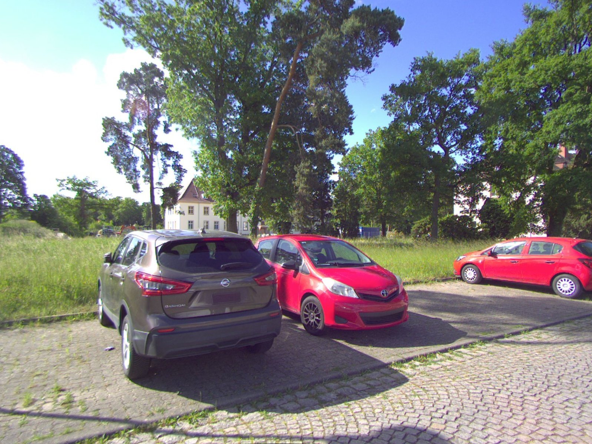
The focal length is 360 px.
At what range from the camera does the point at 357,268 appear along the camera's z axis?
5.94m

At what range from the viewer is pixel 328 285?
5495 mm

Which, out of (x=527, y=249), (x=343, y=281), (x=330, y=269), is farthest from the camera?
(x=527, y=249)

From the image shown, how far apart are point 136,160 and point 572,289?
45.3 meters

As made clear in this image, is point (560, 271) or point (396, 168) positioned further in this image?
point (396, 168)

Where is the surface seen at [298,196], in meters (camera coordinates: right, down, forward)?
(0.12, -1.78, 26.75)

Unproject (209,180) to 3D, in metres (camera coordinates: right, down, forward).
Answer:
(-7.87, -3.66, 32.71)

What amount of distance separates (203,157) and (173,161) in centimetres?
1427

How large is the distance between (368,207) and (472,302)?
168ft

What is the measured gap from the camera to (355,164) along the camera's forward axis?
59775 millimetres

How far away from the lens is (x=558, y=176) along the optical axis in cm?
3404

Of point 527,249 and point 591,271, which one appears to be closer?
point 591,271

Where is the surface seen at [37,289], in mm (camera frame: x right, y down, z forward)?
(-5003, 1251, 6844)

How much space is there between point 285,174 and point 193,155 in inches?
417

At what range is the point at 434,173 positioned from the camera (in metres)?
34.8

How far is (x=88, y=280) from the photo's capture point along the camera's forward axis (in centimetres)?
753

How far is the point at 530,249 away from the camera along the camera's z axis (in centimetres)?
1036

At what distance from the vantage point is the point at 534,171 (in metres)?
36.6

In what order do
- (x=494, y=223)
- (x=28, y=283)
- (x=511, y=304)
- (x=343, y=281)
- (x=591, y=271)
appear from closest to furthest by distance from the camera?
(x=343, y=281), (x=28, y=283), (x=511, y=304), (x=591, y=271), (x=494, y=223)

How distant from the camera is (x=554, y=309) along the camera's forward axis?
24.8 ft

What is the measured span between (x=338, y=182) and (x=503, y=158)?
91.9ft

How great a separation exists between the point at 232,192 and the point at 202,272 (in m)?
29.9

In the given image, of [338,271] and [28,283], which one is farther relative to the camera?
[28,283]
